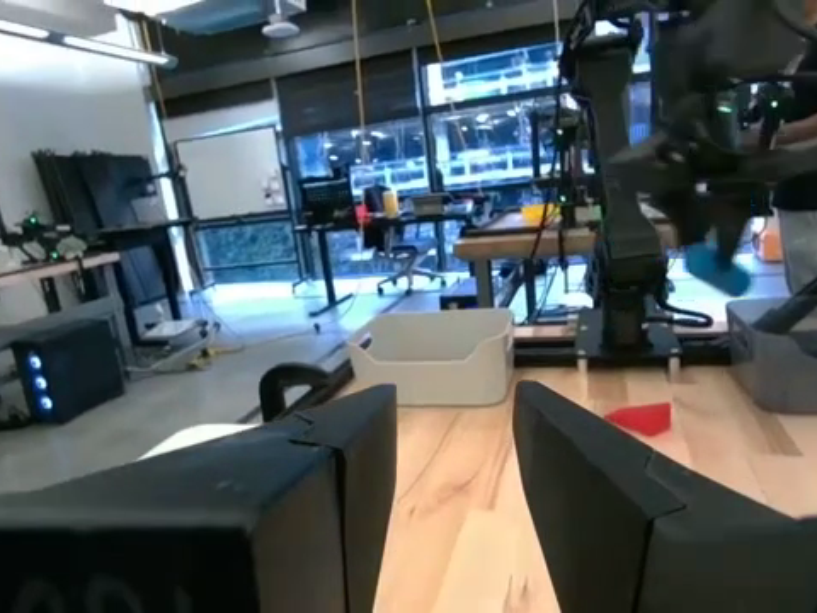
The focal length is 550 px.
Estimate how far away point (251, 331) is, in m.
4.186
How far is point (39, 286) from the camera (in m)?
3.529
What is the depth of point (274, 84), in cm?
455.9
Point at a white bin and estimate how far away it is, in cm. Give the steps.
Pixel: (443, 365)
Endpoints: (351, 357), (511, 357)
Apparent size = 511 − 351 = 160 px
Actual size ≈ 19.0 cm
Depth = focal length × actual size ÷ apparent size = 550 × 19.0 ÷ 160 = 65.3 cm
